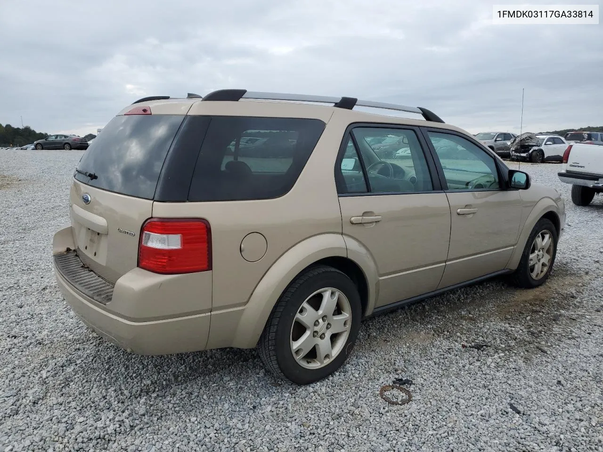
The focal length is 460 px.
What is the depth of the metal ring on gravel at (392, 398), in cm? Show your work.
Opposite edges: (379, 393), (412, 397)
Real span ≈ 20.6 cm
Span in pixels = sqrt((412 - 379)^2 + (397 - 393)^2) = 33 px
Distance from the camera = focal length * real span / span in pixels = 460 * 20.6 / 33 = 287.2 cm
